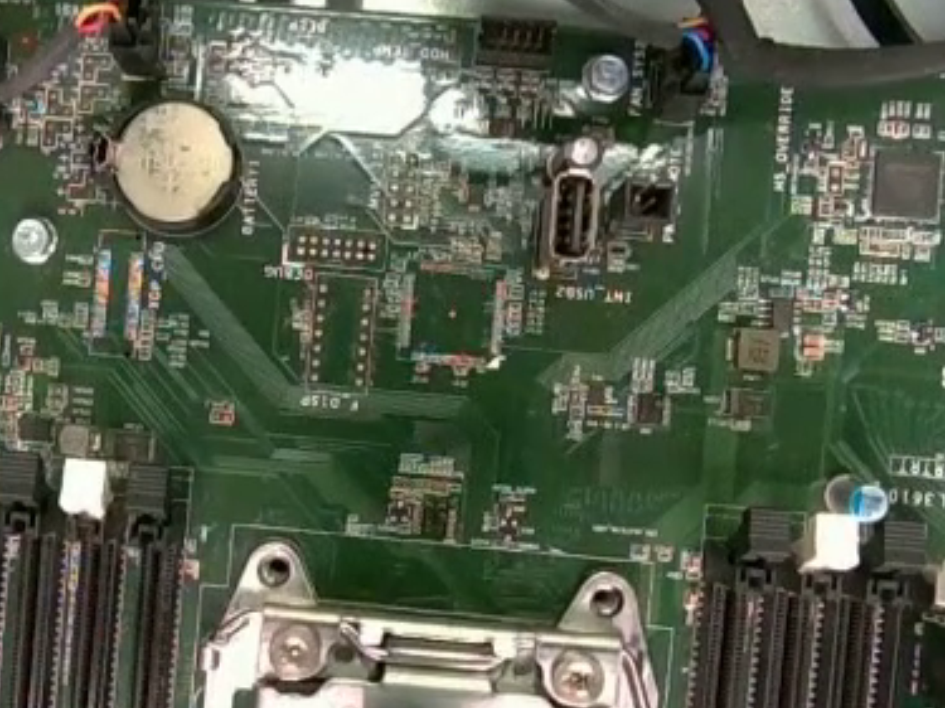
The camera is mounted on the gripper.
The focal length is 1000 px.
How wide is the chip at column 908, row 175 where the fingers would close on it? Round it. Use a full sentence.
The chip at column 908, row 175 is approximately 1 cm in width.

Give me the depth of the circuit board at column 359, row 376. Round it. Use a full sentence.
As far as I can tell, the circuit board at column 359, row 376 is 17 cm from the camera.

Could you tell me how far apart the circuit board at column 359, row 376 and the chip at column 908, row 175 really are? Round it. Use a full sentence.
The circuit board at column 359, row 376 and the chip at column 908, row 175 sit about 10 cm from each other.

